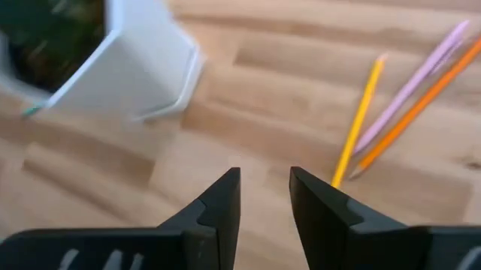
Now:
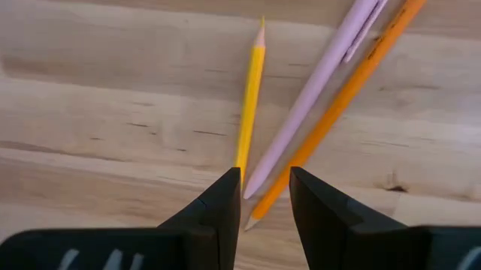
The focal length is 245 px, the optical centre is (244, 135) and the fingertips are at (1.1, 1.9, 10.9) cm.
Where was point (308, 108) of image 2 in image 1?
[405, 98]
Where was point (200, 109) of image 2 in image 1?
[336, 93]
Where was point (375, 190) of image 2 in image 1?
[453, 165]
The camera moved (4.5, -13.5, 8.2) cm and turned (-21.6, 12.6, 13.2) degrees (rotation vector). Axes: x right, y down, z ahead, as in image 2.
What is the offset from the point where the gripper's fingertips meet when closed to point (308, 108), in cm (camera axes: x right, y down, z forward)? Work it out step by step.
Match in image 1: (405, 98)
Lens distortion: small
Corrected for the turn = (405, 98) rotated by (21.6, -12.6, -13.2) degrees = (332, -30)
Disparity in y = -30 - 108 = -138 px
Pixels from centre = -30 - 135 = -165 px
Depth = (focal length * move down - pixels from centre * move ahead) / disparity = (245 * (-13.5) - (-165) * 8.2) / (-138) = (-3307.5 - (-1353)) / (-138) = -1954.5 / (-138) = 14.2 cm
Right of the camera = (x - centre x) * depth / focal length = (308 - 244) * 14.2 / 245 = 3.7 cm
Down from the camera = (y - centre y) * depth / focal length = (108 - 135) * 14.2 / 245 = -1.6 cm
Offset = (right, down, depth) - fingertips = (3.7, -1.6, 14.2) - (1.1, 1.9, 10.9) = (2.6, -3.5, 3.3) cm
Between the fingers? no
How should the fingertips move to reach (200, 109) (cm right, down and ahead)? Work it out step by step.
Match in image 1: (336, 93)
Lens distortion: small
Corrected for the turn = (336, 93) rotated by (21.6, -12.6, -13.2) degrees = (264, -25)
Disparity in y = -25 - 109 = -134 px
Pixels from centre = -25 - 135 = -160 px
Depth = (focal length * move down - pixels from centre * move ahead) / disparity = (245 * (-13.5) - (-160) * 8.2) / (-134) = (-3307.5 - (-1312)) / (-134) = -1995.5 / (-134) = 14.9 cm
Right of the camera = (x - centre x) * depth / focal length = (200 - 244) * 14.9 / 245 = -2.7 cm
Down from the camera = (y - centre y) * depth / focal length = (109 - 135) * 14.9 / 245 = -1.6 cm
Offset = (right, down, depth) - fingertips = (-2.7, -1.6, 14.9) - (1.1, 1.9, 10.9) = (-3.8, -3.5, 4.0) cm
Between the fingers? no
